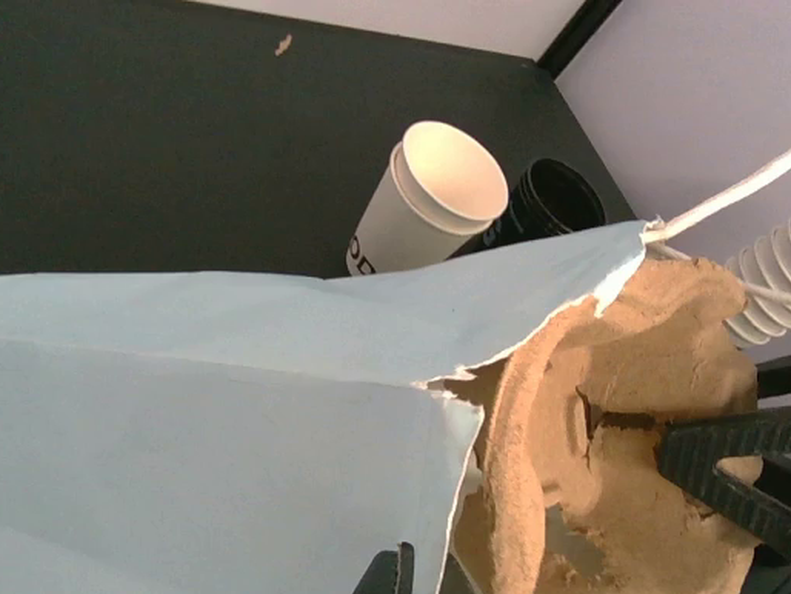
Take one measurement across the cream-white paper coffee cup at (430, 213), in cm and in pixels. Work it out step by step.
True size: about 7.5 cm
Edges: (378, 189), (473, 233)
Size in pixels = sqrt((473 - 378)^2 + (233 - 189)^2) = 105 px
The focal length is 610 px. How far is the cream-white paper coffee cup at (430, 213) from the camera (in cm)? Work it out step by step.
Depth = focal length * true size / size in pixels = 610 * 7.5 / 105 = 43.6 cm
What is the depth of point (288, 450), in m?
0.125
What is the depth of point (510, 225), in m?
0.533
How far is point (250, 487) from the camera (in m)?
0.131
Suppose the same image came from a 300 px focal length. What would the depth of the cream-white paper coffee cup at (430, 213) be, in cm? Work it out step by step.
Depth = focal length * true size / size in pixels = 300 * 7.5 / 105 = 21.4 cm
